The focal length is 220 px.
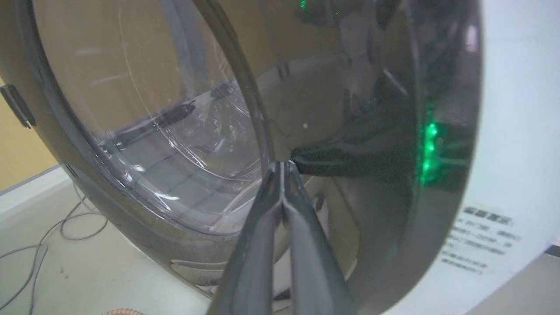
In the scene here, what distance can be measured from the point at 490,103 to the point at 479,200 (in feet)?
0.158

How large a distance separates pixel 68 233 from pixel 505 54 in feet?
3.231

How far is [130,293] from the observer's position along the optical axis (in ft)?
1.681

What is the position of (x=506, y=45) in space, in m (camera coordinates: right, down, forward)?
(0.078, -0.038, 0.068)

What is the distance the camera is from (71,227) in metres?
0.670

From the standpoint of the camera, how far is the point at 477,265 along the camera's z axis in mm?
117

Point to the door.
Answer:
(393, 131)

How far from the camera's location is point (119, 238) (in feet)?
2.097

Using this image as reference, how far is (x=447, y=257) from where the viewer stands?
123 mm

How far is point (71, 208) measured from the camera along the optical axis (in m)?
0.732

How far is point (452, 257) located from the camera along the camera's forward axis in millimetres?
121

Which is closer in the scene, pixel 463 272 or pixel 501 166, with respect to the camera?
pixel 501 166

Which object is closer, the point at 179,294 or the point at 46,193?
the point at 179,294

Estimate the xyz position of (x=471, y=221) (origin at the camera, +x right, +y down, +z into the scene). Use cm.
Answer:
(9.8, 3.3, 10.5)

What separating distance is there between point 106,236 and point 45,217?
282 mm

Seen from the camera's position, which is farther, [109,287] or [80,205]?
[80,205]

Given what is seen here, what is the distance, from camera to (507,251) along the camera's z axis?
0.341 ft

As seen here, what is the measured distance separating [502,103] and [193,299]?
2.074 ft
